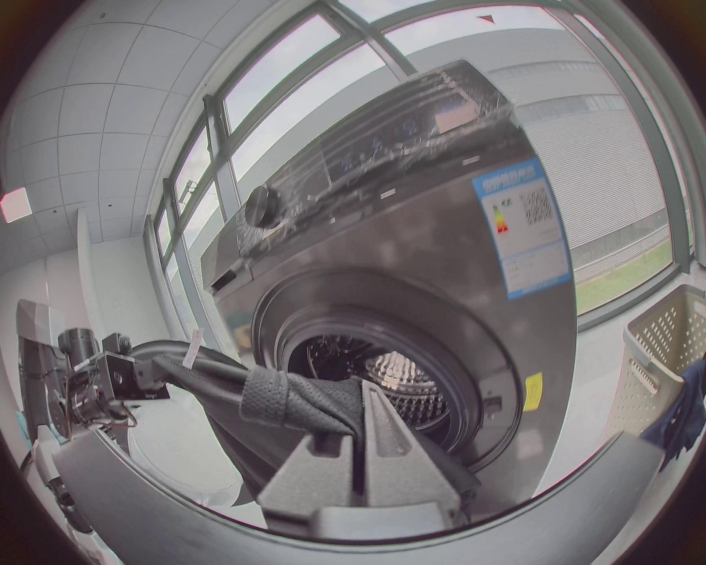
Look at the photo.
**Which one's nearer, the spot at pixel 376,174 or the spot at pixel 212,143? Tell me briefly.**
The nearer one is the spot at pixel 376,174.

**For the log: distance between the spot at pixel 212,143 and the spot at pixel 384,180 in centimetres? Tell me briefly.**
Straight line: 199.1 centimeters.

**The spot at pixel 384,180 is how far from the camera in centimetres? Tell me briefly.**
Its depth is about 16.2 centimeters.

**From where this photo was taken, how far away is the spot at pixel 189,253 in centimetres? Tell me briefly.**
That's 196.8 centimeters.

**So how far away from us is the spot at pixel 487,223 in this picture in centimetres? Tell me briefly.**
13.7 centimeters or so.

